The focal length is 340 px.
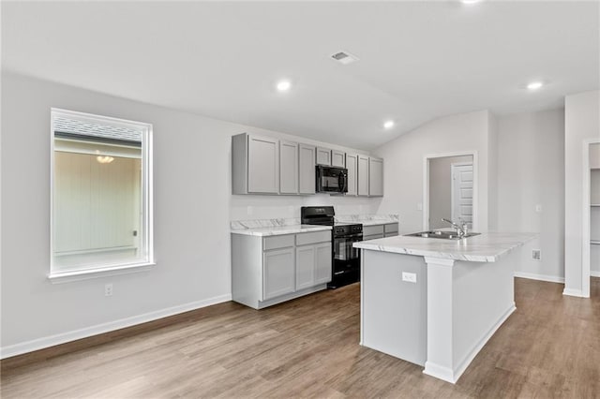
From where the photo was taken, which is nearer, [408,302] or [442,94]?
[408,302]

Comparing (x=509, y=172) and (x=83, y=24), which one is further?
(x=509, y=172)

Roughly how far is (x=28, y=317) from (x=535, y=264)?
641 cm

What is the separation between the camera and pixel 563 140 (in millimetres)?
4957

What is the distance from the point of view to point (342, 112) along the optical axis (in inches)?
185

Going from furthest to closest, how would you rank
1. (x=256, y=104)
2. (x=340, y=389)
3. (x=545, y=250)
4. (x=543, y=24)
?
1. (x=545, y=250)
2. (x=256, y=104)
3. (x=543, y=24)
4. (x=340, y=389)

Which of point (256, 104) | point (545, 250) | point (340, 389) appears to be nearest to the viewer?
point (340, 389)

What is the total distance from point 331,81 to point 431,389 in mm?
3054

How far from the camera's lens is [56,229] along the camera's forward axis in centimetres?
307

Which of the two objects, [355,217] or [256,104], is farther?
[355,217]

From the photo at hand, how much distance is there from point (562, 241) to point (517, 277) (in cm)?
84

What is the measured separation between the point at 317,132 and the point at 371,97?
1.08 metres

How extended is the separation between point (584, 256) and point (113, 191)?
569 centimetres

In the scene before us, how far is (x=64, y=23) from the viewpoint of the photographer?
7.53 ft

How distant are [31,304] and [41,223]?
690 millimetres

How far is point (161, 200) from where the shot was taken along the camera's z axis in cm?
370

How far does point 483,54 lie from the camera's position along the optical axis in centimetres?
319

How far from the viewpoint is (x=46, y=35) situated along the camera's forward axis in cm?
237

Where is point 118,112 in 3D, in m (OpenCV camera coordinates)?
(-1.81, -0.87, 3.38)

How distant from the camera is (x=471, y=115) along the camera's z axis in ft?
17.3

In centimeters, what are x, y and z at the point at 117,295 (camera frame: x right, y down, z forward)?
(-181, 95, 335)

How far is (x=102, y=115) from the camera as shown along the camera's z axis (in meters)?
3.27

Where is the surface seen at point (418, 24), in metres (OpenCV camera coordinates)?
(0.93, -1.37, 2.65)
